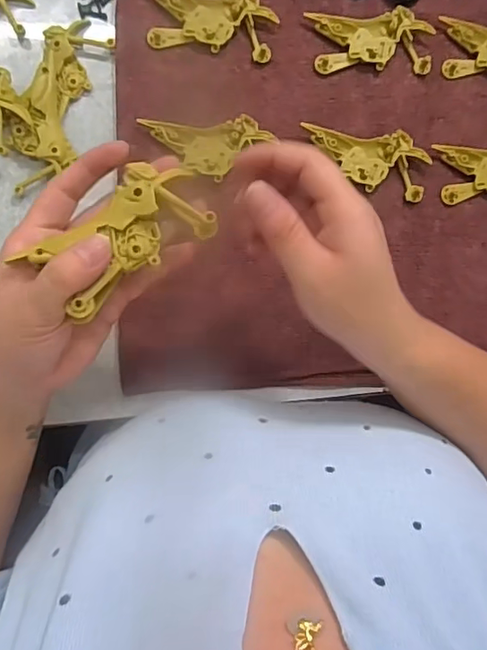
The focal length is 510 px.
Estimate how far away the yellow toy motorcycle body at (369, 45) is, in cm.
43.0
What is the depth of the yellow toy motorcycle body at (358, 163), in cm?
41.7
